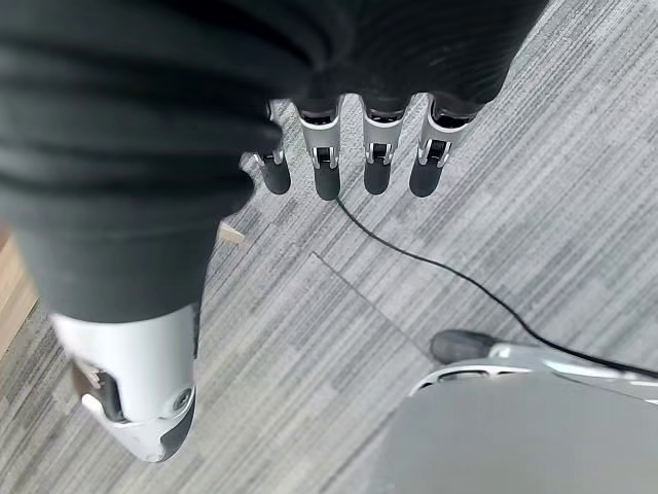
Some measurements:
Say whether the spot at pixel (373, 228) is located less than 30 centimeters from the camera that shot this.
No.
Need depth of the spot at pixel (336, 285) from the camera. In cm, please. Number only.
64.2
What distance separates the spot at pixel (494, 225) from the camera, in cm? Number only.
57.0
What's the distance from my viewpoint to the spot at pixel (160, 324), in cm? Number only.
6.6
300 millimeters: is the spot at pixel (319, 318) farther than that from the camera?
Yes.
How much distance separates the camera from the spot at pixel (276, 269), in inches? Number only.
26.8
